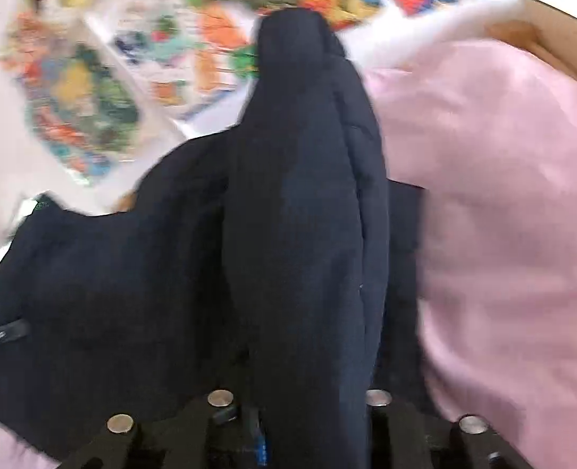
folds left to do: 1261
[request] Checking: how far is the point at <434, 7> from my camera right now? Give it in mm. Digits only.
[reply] 418
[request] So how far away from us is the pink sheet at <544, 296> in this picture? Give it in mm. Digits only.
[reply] 171
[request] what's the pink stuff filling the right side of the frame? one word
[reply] Fabric
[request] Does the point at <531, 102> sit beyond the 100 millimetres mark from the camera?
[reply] Yes
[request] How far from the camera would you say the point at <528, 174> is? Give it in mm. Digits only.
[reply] 205
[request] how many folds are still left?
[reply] 1261 folds left
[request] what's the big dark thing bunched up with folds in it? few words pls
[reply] A piece of dark cloth, maybe clothing
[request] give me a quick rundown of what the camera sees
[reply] A bunched-up dark cloth takes up most of the view, rising to a peak near the middle. Pink fabric lies to its right, and there's a blurry, colorful pattern on a pale background along the top and upper left. Parts of what looks like the gripper, with round light-colored spots, show along the bottom edge.
